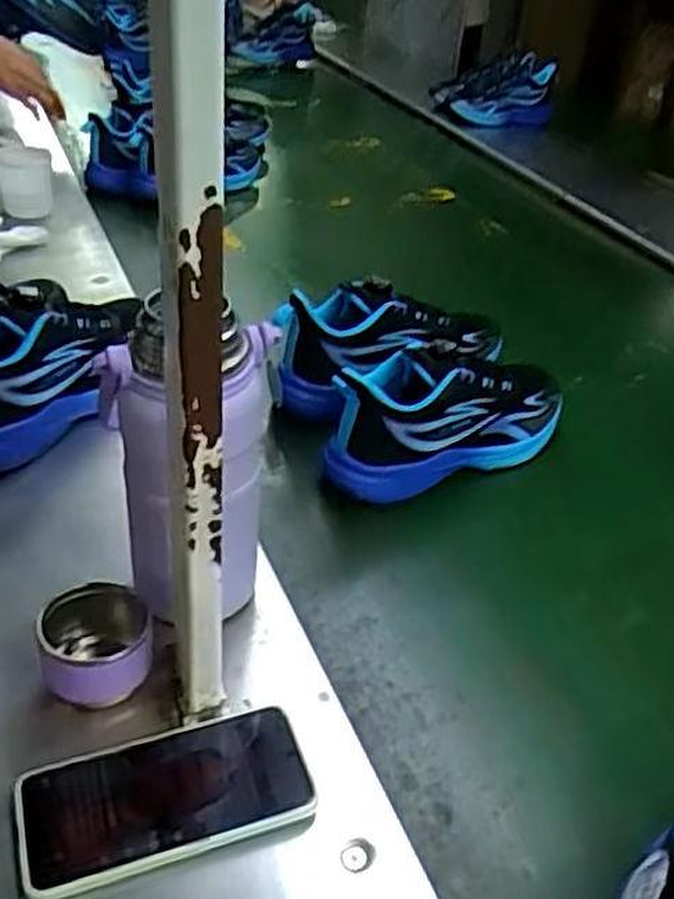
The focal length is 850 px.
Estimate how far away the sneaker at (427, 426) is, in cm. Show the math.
Opposite edges: (321, 456), (558, 385)
Actual size parallel to the image plane ≈ 23.3 cm
Size in the image = √((558 - 321)² + (456 - 385)²) = 247 px
Depth = focal length × actual size / size in the image = 850 × 23.3 / 247 = 80.2 cm
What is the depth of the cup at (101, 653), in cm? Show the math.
Opposite edges: (94, 582), (94, 709)
Actual size parallel to the image plane ≈ 8.2 cm
Size in the image = 709 - 582 = 127 px
Depth = focal length × actual size / size in the image = 850 × 8.2 / 127 = 54.9 cm
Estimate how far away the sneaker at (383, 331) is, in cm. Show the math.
Opposite edges: (272, 379), (501, 336)
Actual size parallel to the image plane ≈ 24.5 cm
Size in the image = √((501 - 272)² + (379 - 336)²) = 233 px
Depth = focal length × actual size / size in the image = 850 × 24.5 / 233 = 89.4 cm
